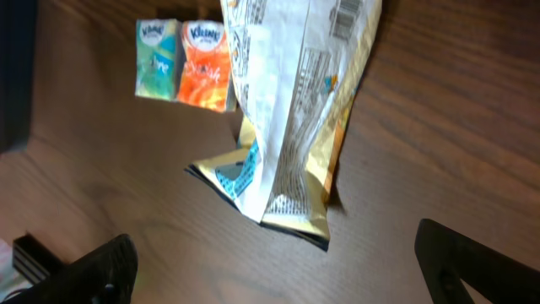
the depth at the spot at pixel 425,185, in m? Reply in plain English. The camera is separated from the spot at pixel 425,185 by 0.212 m.
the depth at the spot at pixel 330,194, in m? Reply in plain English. The camera is separated from the spot at pixel 330,194 by 0.244 m.
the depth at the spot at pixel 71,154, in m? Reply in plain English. The camera is separated from the spot at pixel 71,154 by 0.385 m.
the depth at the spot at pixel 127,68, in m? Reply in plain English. The camera is separated from the spot at pixel 127,68 by 0.312 m.
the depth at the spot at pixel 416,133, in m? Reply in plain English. The camera is separated from the spot at pixel 416,133 by 0.208 m.
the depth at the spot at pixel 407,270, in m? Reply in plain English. The camera is separated from the spot at pixel 407,270 by 0.229 m.
